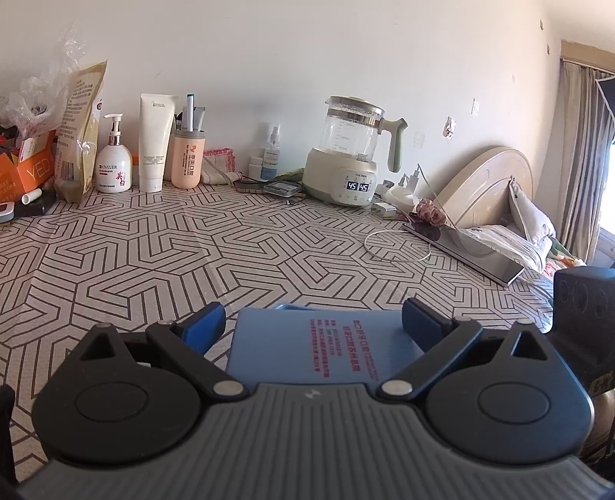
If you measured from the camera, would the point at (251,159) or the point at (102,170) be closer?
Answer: the point at (102,170)
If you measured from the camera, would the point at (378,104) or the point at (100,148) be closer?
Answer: the point at (100,148)
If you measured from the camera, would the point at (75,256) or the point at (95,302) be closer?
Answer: the point at (95,302)
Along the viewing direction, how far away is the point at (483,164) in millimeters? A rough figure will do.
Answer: roughly 1121 mm
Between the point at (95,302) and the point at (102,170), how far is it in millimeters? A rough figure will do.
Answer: roughly 324 mm
